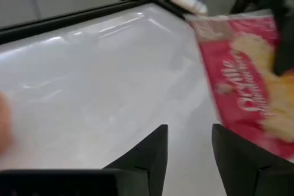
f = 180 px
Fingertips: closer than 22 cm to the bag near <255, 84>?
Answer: yes
